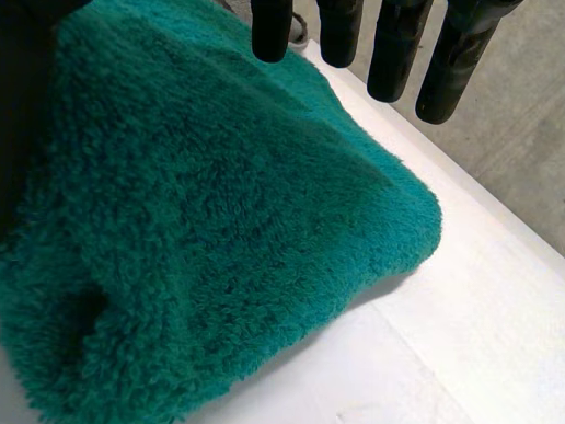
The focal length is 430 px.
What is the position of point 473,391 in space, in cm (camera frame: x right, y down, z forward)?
(8.2, 7.7, 18.9)

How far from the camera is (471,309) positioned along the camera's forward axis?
9.98 inches

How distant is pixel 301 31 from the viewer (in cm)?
53.7

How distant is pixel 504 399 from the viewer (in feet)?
0.655

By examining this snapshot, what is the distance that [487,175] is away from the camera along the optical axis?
672mm

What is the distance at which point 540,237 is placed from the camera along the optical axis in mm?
633

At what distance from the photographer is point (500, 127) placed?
659mm

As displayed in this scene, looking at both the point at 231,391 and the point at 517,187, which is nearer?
the point at 231,391

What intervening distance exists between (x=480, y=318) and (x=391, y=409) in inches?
5.03

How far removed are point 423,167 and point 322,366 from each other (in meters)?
0.381

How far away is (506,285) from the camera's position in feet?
1.080

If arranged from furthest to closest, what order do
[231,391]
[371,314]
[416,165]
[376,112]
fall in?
[376,112] > [416,165] > [371,314] > [231,391]

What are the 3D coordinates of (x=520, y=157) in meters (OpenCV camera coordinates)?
(0.343, -0.079, 0.645)

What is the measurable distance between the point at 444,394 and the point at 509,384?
6.2cm

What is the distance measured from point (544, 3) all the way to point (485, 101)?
5.60 inches

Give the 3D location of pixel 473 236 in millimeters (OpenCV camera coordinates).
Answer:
(164, 21, 383)

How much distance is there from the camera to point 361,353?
16.2cm

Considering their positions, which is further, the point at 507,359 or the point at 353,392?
the point at 507,359

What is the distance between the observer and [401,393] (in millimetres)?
158

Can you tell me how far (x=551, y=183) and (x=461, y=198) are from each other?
0.775ft

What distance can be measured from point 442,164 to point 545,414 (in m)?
0.419

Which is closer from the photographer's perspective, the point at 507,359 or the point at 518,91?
the point at 507,359

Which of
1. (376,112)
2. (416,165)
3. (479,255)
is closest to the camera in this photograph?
(479,255)
